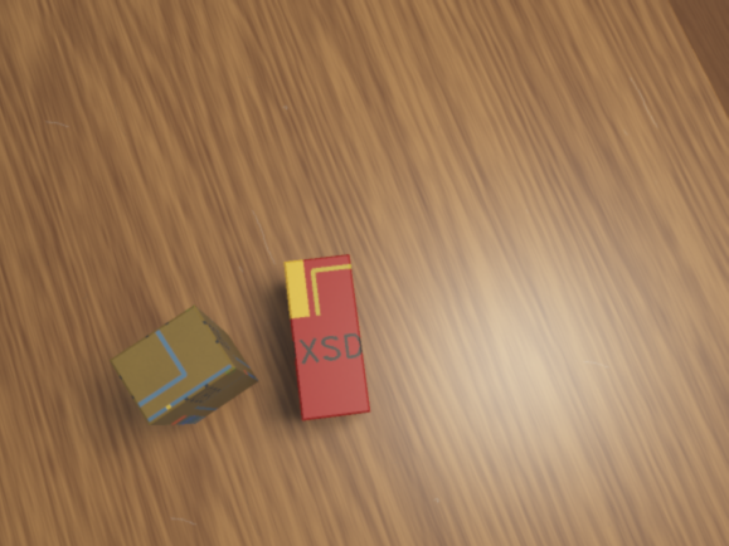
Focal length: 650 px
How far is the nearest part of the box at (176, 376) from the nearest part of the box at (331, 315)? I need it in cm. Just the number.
1.8
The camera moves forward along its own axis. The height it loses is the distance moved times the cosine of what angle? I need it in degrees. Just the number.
13
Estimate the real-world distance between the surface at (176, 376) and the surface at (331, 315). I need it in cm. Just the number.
6.8
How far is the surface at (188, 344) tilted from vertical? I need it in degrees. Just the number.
90
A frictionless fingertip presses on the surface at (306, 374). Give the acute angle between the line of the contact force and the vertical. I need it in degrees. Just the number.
0
